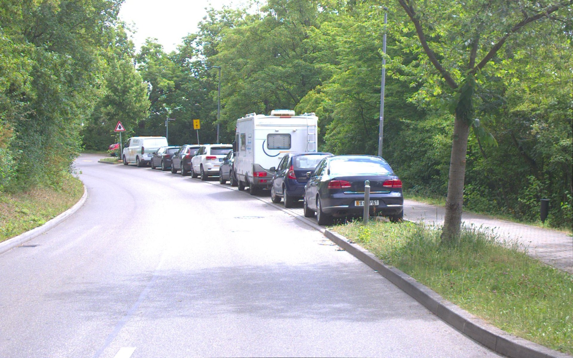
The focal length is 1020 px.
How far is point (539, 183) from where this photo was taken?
2576 cm

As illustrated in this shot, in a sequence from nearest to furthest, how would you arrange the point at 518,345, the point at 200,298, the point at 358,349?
the point at 518,345 < the point at 358,349 < the point at 200,298

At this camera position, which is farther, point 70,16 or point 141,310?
point 70,16

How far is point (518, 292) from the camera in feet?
32.4

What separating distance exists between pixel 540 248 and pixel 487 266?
3303 mm

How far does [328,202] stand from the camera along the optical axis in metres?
21.5

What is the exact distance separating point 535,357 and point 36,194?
2265cm

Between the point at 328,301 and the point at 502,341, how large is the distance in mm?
3273

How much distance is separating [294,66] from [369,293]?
4758 centimetres

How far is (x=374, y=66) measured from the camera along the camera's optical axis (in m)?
40.7

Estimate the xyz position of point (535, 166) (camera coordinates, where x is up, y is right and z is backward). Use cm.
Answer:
(21, 620, -2526)

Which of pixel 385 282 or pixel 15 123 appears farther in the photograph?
pixel 15 123

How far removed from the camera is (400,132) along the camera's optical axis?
3701 centimetres

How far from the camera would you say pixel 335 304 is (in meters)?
10.7

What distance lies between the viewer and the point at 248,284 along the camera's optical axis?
12.4 m

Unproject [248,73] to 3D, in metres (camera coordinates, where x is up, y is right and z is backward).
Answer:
(5.99, -2.12, -60.29)

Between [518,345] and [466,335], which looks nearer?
[518,345]

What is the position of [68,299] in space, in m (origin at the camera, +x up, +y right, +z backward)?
(-1.34, -2.34, -11.08)

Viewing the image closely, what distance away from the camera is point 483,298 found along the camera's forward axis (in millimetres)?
9850

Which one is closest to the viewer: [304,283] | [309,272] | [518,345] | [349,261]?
[518,345]

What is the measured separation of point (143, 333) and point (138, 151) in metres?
60.2

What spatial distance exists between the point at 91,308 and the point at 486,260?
16.3 ft

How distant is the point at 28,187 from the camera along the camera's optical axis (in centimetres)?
2817
